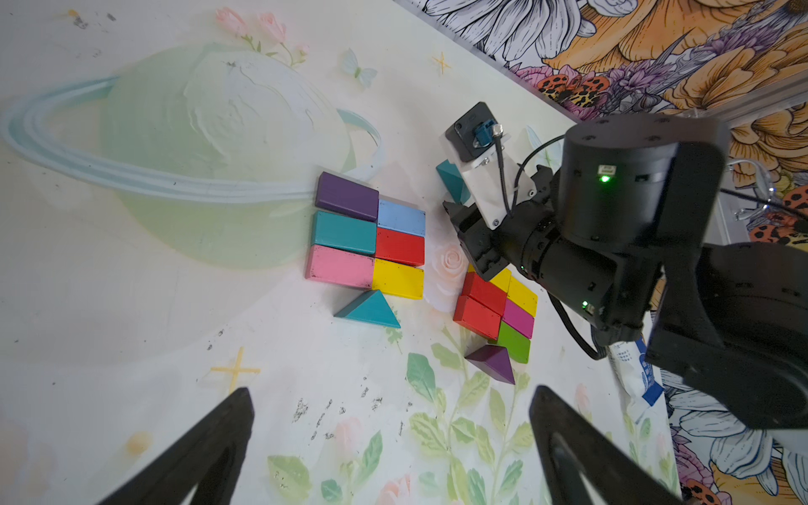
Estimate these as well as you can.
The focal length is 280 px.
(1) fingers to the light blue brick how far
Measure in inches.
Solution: 8.7 inches.
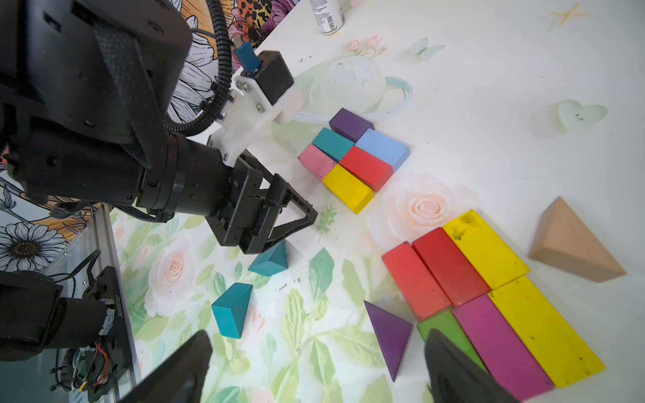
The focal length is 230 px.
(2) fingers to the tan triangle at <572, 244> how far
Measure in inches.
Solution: 7.4 inches.
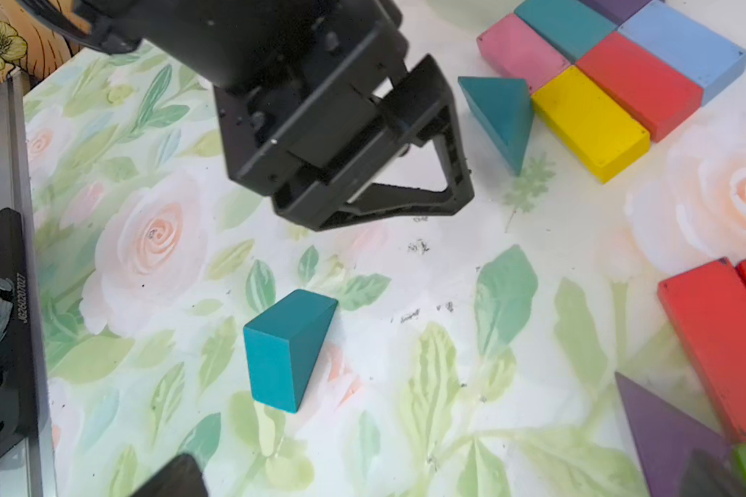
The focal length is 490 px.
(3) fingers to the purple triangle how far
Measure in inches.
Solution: 4.2 inches.
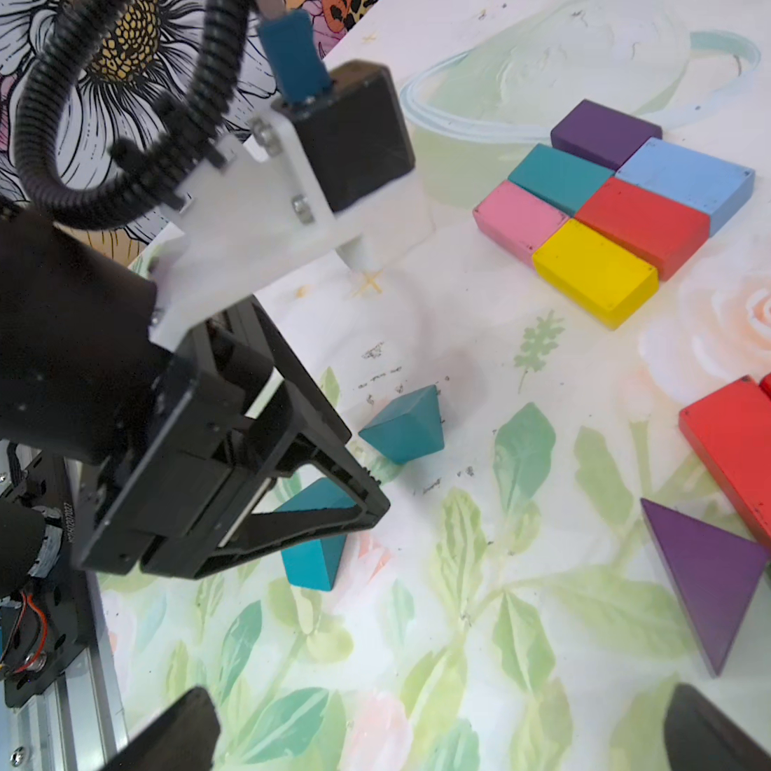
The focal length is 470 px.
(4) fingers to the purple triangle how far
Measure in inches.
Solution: 4.1 inches.
